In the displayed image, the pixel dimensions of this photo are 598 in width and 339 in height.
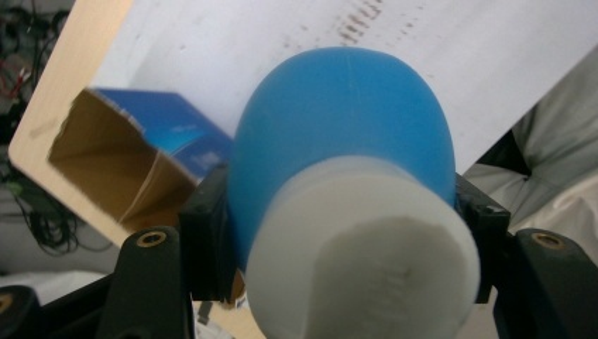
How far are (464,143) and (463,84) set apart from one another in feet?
0.25

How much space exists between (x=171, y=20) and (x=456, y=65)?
0.39 meters

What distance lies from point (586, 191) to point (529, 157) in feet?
0.38

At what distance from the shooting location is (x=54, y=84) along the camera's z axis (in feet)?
1.60

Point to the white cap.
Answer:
[360,254]

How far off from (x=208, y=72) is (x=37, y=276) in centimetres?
152.8

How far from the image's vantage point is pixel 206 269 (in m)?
0.08

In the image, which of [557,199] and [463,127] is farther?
[557,199]

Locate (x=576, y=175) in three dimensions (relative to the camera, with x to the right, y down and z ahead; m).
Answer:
(0.456, 0.011, 0.496)

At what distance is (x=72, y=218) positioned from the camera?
1296 millimetres

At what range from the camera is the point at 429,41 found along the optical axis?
382 mm

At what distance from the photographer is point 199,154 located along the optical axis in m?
0.34

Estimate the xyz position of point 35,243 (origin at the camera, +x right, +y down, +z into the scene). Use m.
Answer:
(-1.171, 0.333, 1.354)

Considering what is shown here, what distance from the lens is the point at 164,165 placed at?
1.031 ft

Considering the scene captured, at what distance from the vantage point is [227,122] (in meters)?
0.44

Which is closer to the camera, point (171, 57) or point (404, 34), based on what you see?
point (404, 34)

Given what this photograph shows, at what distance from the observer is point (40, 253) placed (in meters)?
1.36

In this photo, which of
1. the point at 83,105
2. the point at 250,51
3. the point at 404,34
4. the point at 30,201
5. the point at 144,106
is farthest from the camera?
the point at 30,201
